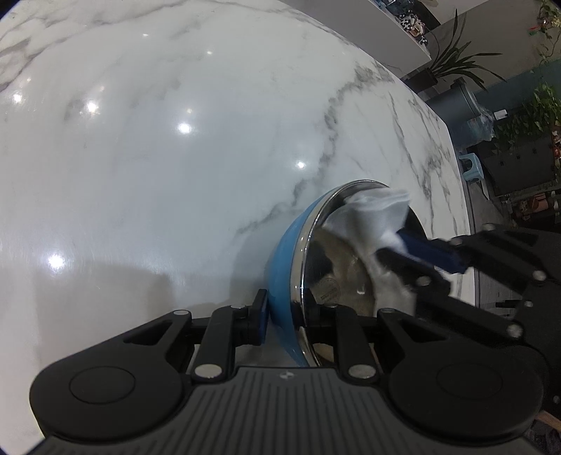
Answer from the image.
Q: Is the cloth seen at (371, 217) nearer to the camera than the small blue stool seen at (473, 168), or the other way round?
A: the cloth
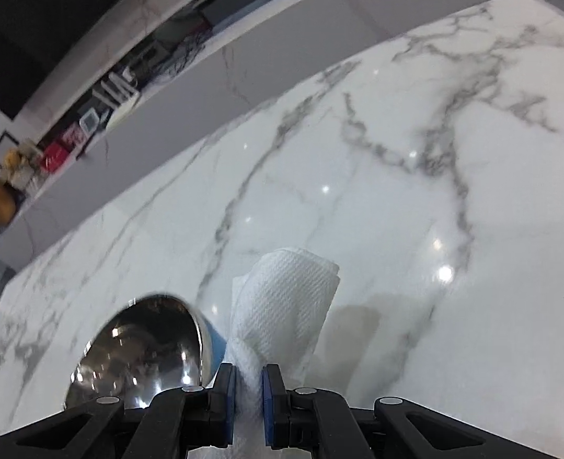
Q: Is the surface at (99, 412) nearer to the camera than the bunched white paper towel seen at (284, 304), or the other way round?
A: the surface at (99, 412)
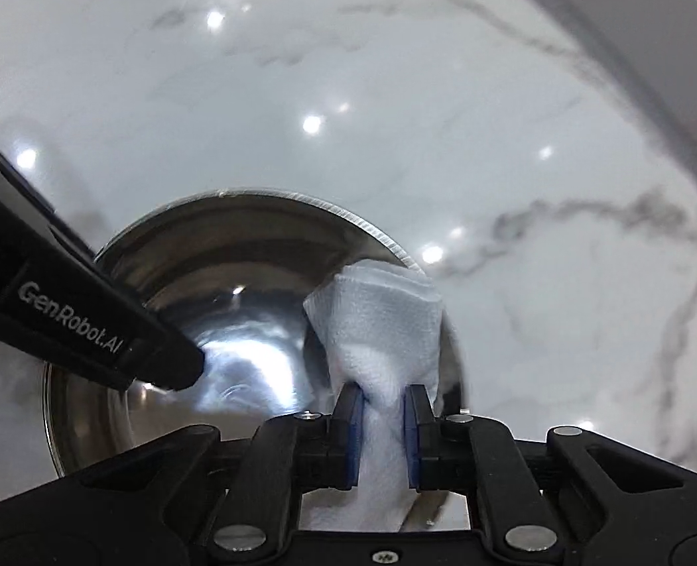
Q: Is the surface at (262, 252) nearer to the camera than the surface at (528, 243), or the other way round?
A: the surface at (262, 252)
